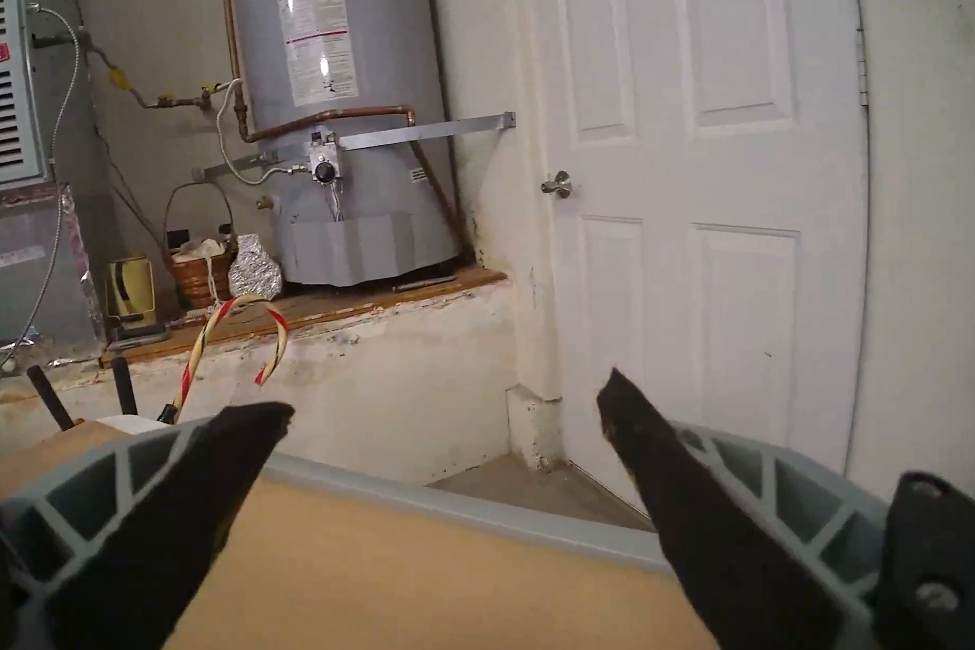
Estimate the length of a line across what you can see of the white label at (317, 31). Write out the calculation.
True size ≈ 18.5 cm
Endpoints: (284, 37), (347, 27)
Size in pixels = √((347 - 284)² + (37 - 27)²) = 64 px
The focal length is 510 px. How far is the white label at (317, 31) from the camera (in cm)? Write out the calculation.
Depth = focal length × true size / size in pixels = 510 × 18.5 / 64 = 147.4 cm
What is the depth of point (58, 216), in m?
1.198
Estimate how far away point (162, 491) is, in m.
0.075
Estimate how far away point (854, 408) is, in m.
0.715
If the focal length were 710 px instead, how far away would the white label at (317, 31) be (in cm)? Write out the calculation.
Depth = focal length × true size / size in pixels = 710 × 18.5 / 64 = 205.2 cm
